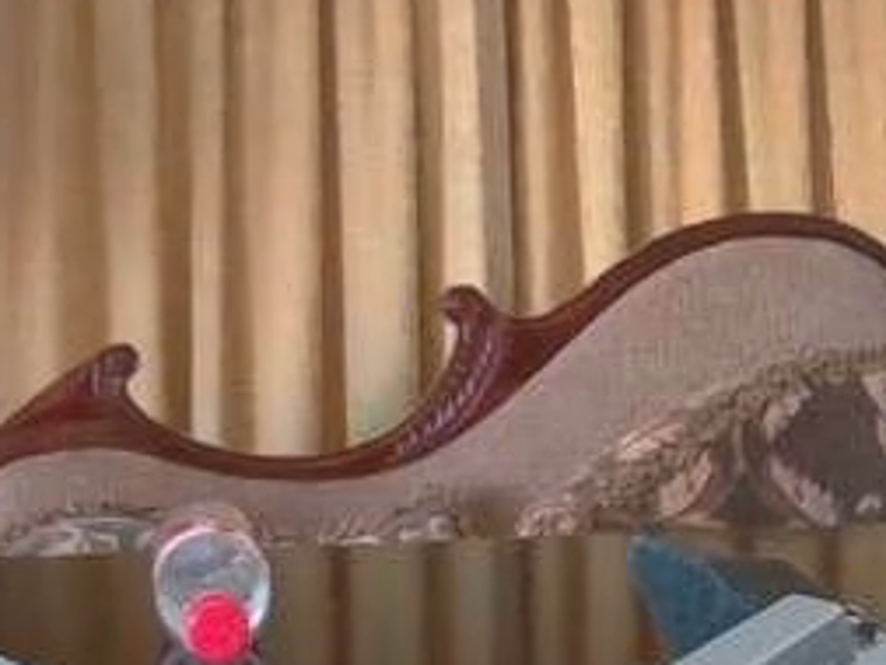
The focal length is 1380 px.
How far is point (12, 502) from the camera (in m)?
2.09
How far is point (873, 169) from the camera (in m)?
2.82
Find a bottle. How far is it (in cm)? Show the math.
Location: (208, 561)
Edges: (155, 586), (267, 586)
Size in pixels = 267 - 155 = 112 px
Actual size ≈ 6.4 cm
Depth = focal length * actual size / size in pixels = 1380 * 6.4 / 112 = 78.9 cm
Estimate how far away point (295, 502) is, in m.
2.13
